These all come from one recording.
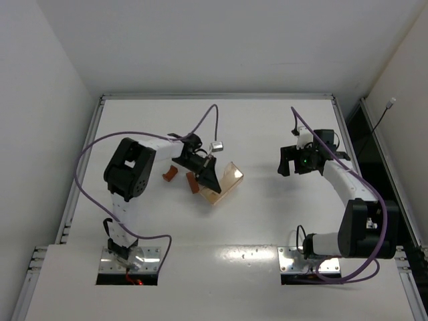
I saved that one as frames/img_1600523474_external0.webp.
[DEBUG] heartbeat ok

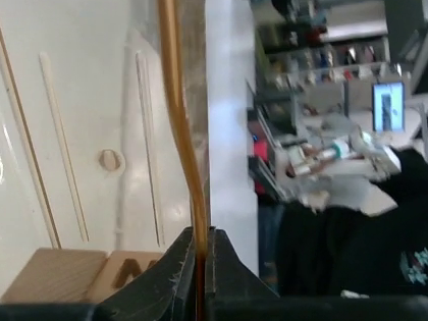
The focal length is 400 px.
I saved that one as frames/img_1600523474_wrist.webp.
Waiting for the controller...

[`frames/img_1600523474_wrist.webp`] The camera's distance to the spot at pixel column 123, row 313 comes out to 72 millimeters.
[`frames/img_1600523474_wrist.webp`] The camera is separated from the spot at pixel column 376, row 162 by 1036 millimeters.
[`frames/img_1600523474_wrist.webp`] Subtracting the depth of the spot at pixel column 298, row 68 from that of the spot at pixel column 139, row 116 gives -4035 millimeters.
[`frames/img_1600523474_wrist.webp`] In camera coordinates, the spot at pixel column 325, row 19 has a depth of 4478 millimeters.
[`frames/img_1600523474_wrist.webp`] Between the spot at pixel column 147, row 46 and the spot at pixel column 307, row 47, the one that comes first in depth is the spot at pixel column 147, row 46.
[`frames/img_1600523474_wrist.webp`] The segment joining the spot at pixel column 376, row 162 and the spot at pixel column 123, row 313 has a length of 1061 millimeters.
